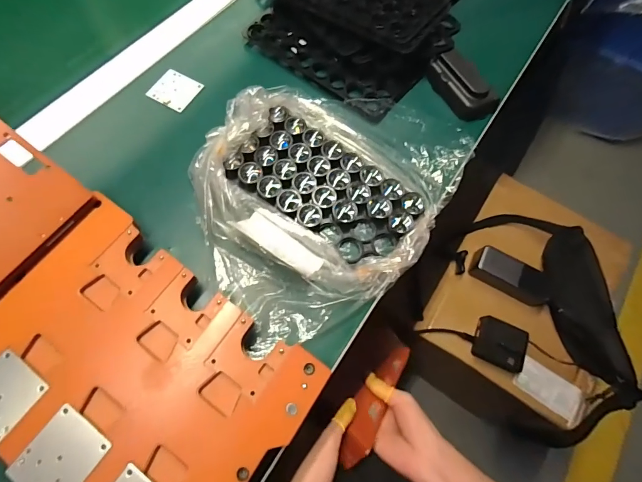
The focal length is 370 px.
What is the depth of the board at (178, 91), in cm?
41.3
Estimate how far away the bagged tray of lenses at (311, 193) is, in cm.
34.6
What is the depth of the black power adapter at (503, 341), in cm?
65.6
